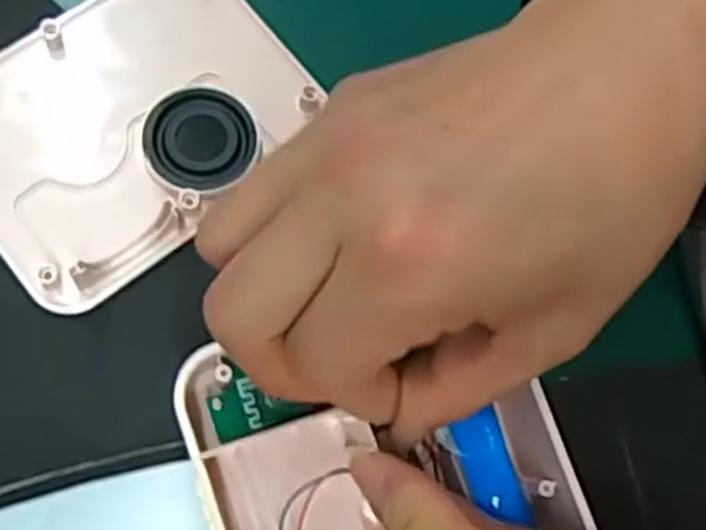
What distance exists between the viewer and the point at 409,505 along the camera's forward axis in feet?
0.73

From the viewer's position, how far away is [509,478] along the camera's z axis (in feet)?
0.84

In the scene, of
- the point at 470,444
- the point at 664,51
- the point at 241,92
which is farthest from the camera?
the point at 241,92

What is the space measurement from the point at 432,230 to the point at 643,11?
80 mm

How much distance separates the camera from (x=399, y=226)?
18.7cm

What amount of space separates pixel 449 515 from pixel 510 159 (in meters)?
0.09

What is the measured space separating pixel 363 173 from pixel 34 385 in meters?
0.16

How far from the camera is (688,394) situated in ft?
1.02

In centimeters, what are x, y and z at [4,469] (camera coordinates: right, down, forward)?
(-11.3, 6.6, 27.9)

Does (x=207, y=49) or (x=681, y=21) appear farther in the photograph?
(x=207, y=49)

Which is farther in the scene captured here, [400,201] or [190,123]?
[190,123]

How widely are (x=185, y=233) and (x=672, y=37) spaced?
16.5 centimetres

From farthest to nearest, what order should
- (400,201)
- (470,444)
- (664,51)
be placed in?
1. (470,444)
2. (664,51)
3. (400,201)

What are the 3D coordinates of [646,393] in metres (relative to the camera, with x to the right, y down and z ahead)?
(0.102, 0.045, 0.314)

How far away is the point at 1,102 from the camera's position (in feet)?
1.01

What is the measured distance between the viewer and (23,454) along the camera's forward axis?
0.929ft

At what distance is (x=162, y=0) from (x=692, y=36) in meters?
0.20

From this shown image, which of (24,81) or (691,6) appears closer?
(691,6)

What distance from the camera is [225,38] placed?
0.33 meters

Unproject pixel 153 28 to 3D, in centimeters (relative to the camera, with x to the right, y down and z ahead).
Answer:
(-7.4, -8.8, 32.2)

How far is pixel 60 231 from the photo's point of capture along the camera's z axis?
295mm

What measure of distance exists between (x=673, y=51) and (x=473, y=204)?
64 millimetres

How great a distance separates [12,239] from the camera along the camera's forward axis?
11.43 inches
